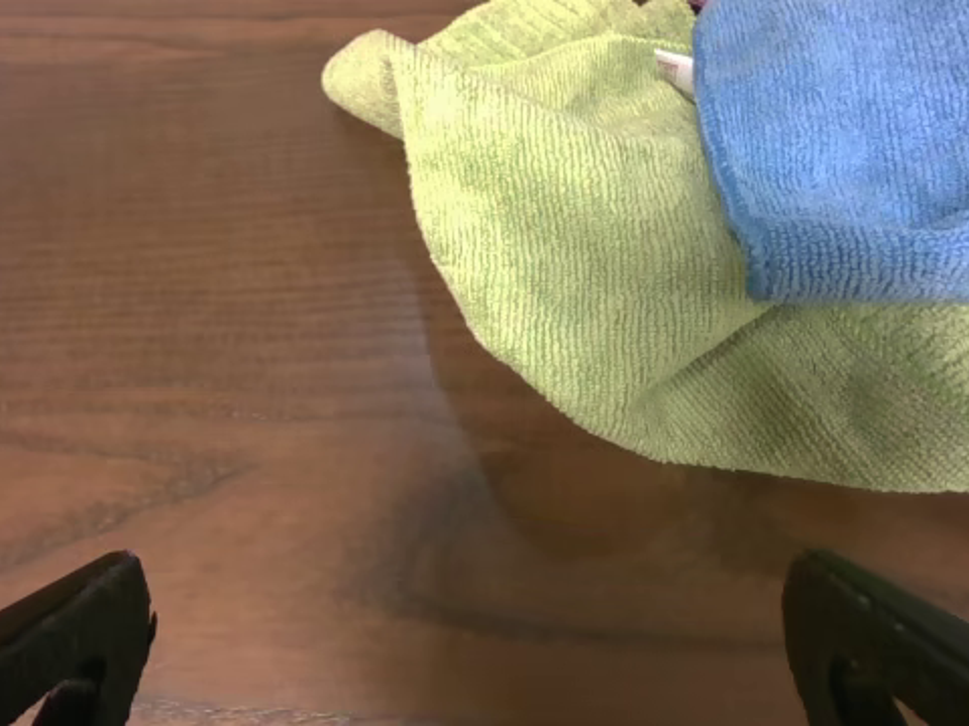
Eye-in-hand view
How far must the jaws travel forward to reach the level of the lime-green cloth at pixel x=877, y=396, in millimetres?
=> about 73 mm
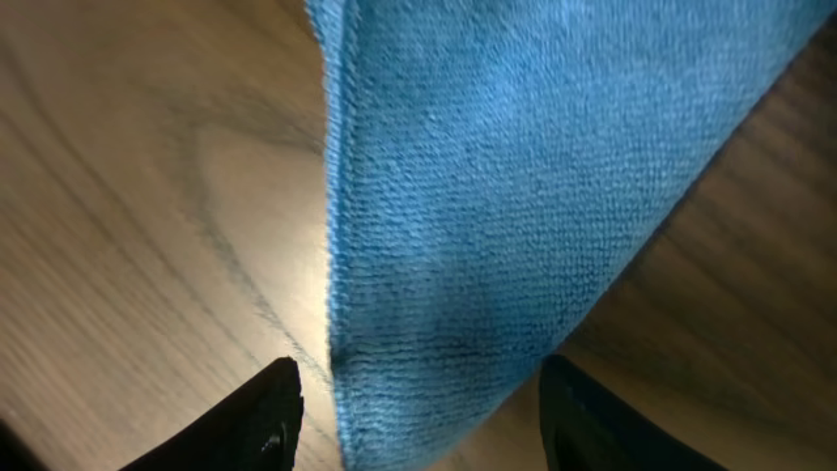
How far must the jaws travel forward to reach the level of the cloth at pixel x=536, y=115, in millimetres?
=> about 20 mm
